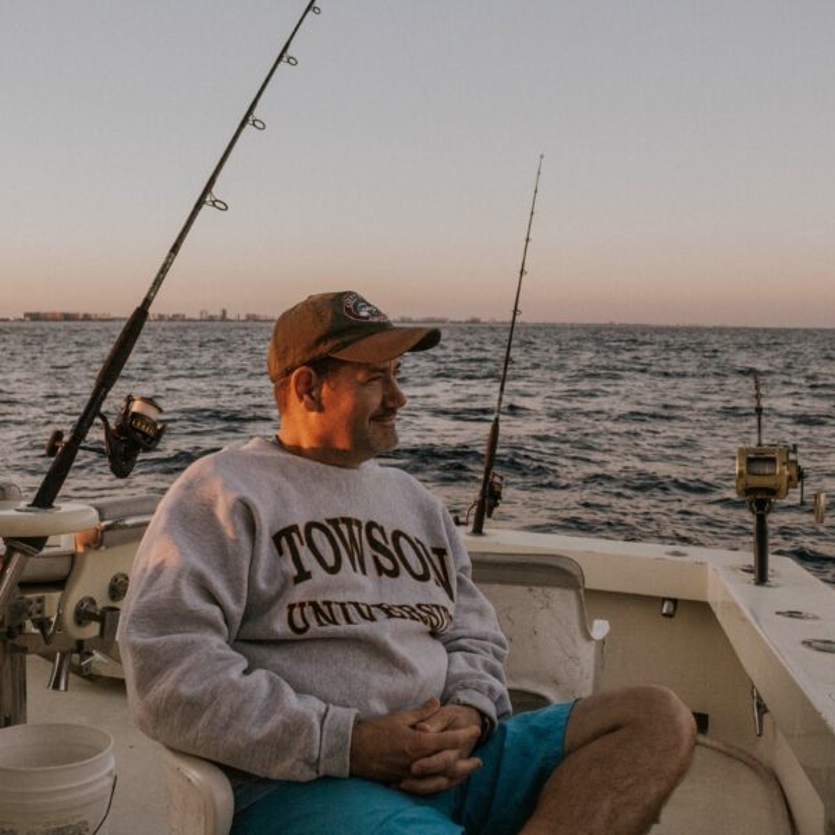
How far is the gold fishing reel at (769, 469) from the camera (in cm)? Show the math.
Opposite edges: (735, 473), (804, 473)
Physical span ≈ 18.4 cm
Apparent span = 804 − 735 = 69 px
Focal length ≈ 1030 px
Distance = focal length × physical span ÷ apparent span = 1030 × 18.4 ÷ 69 = 274.7 cm
